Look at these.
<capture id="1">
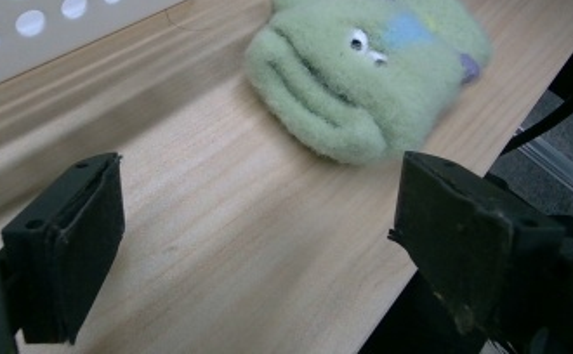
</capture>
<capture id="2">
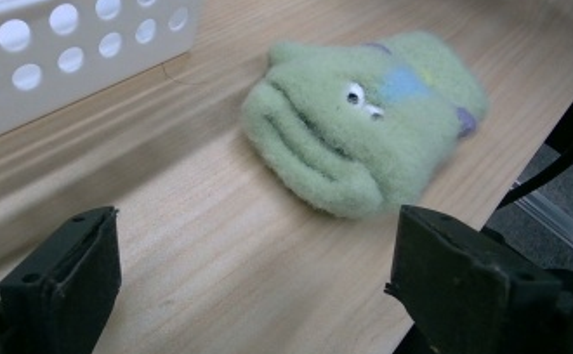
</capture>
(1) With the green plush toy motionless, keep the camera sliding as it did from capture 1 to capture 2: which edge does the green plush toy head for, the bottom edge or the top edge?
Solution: the bottom edge
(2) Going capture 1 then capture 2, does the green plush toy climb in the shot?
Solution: no
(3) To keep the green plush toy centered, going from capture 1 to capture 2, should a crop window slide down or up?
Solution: down
